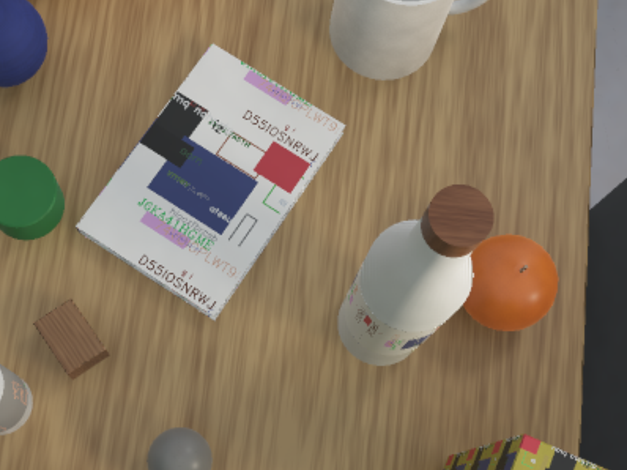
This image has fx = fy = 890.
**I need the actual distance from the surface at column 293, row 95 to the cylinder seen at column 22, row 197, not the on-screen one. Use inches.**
8 inches.

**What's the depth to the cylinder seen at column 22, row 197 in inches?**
24 inches.

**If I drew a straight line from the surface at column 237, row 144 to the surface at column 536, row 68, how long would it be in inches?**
9 inches.

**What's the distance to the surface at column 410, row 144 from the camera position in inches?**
27 inches.

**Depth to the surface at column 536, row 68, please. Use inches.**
28 inches.

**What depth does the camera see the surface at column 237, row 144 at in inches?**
26 inches.

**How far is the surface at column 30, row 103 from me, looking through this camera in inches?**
26 inches.

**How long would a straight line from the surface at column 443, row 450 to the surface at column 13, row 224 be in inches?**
13 inches.

